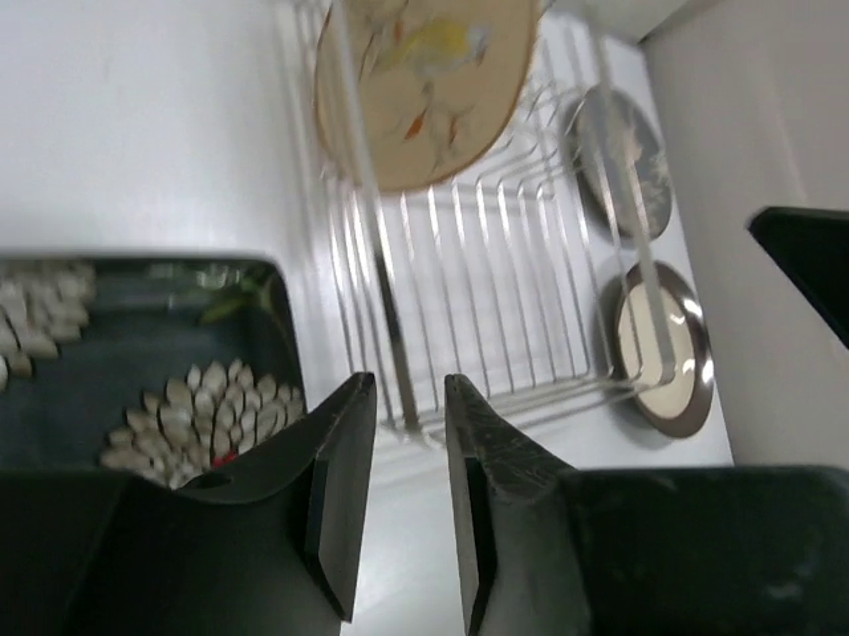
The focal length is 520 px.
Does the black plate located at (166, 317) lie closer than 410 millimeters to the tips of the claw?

Yes

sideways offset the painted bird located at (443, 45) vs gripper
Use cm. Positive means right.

+1.7

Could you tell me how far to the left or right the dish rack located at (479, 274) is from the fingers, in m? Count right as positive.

+0.057

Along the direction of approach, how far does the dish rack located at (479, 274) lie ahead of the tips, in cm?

27.5

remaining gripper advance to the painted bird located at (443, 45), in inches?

11.4

